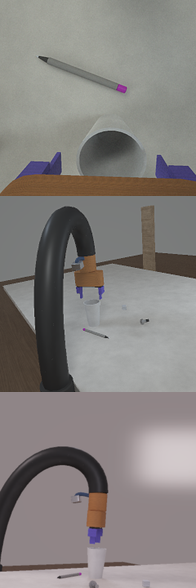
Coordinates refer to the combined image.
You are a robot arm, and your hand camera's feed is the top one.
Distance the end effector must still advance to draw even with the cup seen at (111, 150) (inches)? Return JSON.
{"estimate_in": 3.6}
